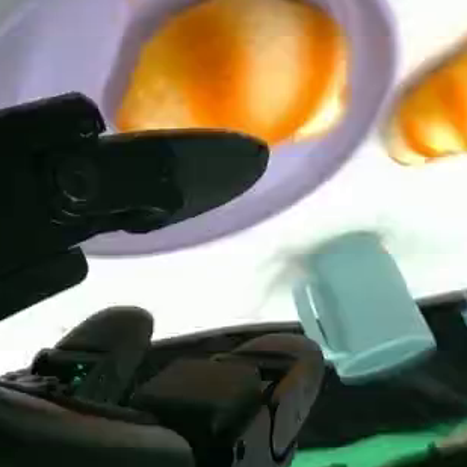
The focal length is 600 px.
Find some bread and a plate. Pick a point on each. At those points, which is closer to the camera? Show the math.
Bread: pixel (238, 64), depth ~ 23.4 cm
Plate: pixel (12, 30), depth ~ 19.7 cm
Compare the depths: 19.7 < 23.4
Closer: plate
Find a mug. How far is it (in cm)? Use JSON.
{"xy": [361, 304], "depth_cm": 45.9}
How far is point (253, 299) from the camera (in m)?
0.534
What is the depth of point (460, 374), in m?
1.020
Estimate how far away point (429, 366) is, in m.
1.004
